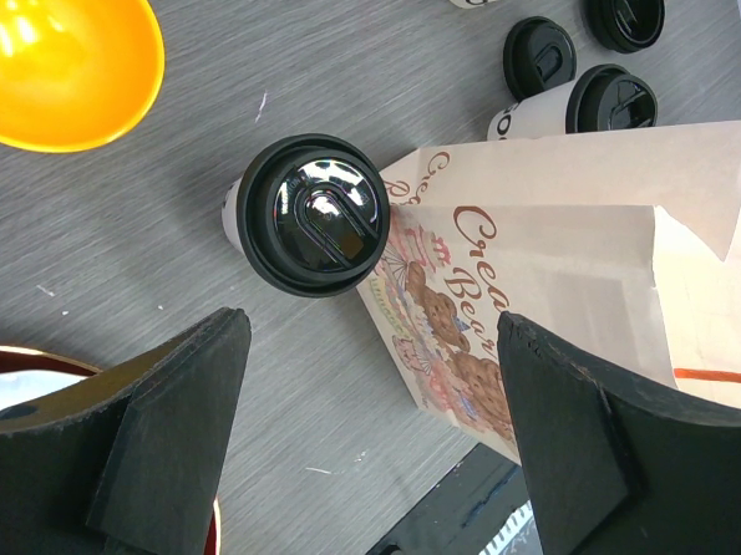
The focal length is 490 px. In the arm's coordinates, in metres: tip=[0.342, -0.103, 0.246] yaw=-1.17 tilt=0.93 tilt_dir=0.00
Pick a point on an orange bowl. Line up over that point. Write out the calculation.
Orange bowl: pixel (72, 37)
Where the gripper would land: (265, 283)
Gap right in the image: about -0.089 m
Gap up in the image: about 0.139 m
Image right, in the arm's axes = (cos(yaw), sin(yaw)) = (cos(-1.17), sin(-1.17)) = (0.390, -0.921)
Image up, in the arm's axes = (-sin(yaw), cos(yaw)) = (0.921, 0.390)
Move = gap right * image right + gap up * image up = -0.089 * (0.390, -0.921) + 0.139 * (0.921, 0.390) = (0.093, 0.136) m
Target = tip + move = (0.342, -0.103) + (0.093, 0.136) = (0.435, 0.033) m
Length of the move = sqrt(0.093^2 + 0.136^2) = 0.165 m
Lined up already (within 0.02 m)? 0.165 >= 0.02, so no
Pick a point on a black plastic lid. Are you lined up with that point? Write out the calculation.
Black plastic lid: pixel (313, 203)
Where the gripper would land: (265, 283)
Gap right in the image: about 0.022 m
Gap up in the image: about 0.042 m
Image right, in the arm's axes = (cos(yaw), sin(yaw)) = (cos(-1.17), sin(-1.17)) = (0.390, -0.921)
Image up, in the arm's axes = (-sin(yaw), cos(yaw)) = (0.921, 0.390)
Move = gap right * image right + gap up * image up = 0.022 * (0.390, -0.921) + 0.042 * (0.921, 0.390) = (0.047, -0.004) m
Target = tip + move = (0.342, -0.103) + (0.047, -0.004) = (0.389, -0.107) m
Length of the move = sqrt(0.047^2 + (-0.004)^2) = 0.047 m
Lined up (within 0.02 m)? 0.047 >= 0.02, so no
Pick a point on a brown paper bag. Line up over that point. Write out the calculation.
Brown paper bag: pixel (632, 240)
Where the gripper would land: (265, 283)
Gap right in the image: about 0.084 m
Gap up in the image: about 0.024 m
Image right, in the arm's axes = (cos(yaw), sin(yaw)) = (cos(-1.17), sin(-1.17)) = (0.390, -0.921)
Image up, in the arm's axes = (-sin(yaw), cos(yaw)) = (0.921, 0.390)
Move = gap right * image right + gap up * image up = 0.084 * (0.390, -0.921) + 0.024 * (0.921, 0.390) = (0.055, -0.068) m
Target = tip + move = (0.342, -0.103) + (0.055, -0.068) = (0.397, -0.171) m
Length of the move = sqrt(0.055^2 + (-0.068)^2) = 0.087 m
Lined up already (within 0.02 m)? 0.087 >= 0.02, so no
